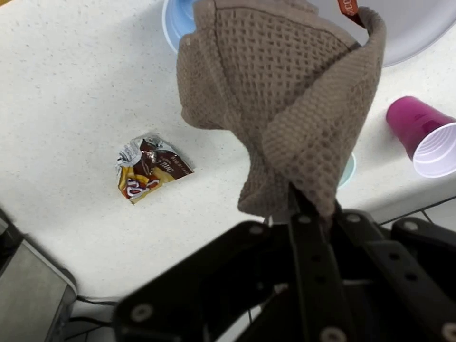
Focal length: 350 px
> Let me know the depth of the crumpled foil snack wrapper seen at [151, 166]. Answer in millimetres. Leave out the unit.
510
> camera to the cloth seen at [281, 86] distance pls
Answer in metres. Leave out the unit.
0.151
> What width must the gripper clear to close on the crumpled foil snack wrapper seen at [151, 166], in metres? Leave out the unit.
0.094
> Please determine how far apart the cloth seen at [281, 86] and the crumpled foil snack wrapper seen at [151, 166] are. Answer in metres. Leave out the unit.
0.393
